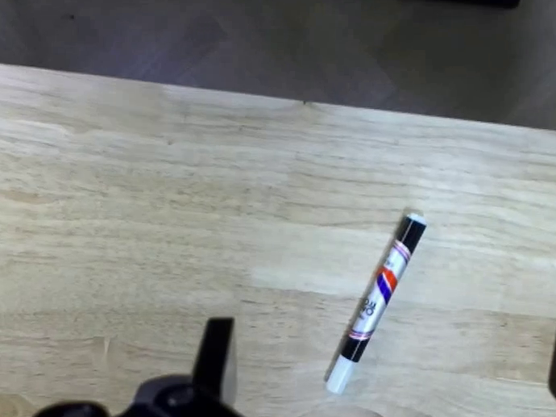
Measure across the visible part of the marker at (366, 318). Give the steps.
True size ≈ 14.5 cm
Opposite edges: (330, 391), (418, 214)
Size in pixels = √((418 − 330)² + (391 − 214)²) = 198 px
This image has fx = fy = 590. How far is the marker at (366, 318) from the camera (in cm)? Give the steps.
Depth = focal length × true size ÷ size in pixels = 590 × 14.5 ÷ 198 = 43.2 cm
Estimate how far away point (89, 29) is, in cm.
106.6
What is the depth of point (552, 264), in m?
0.45
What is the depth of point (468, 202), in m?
0.44
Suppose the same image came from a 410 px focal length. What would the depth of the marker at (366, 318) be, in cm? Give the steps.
Depth = focal length × true size ÷ size in pixels = 410 × 14.5 ÷ 198 = 30.0 cm
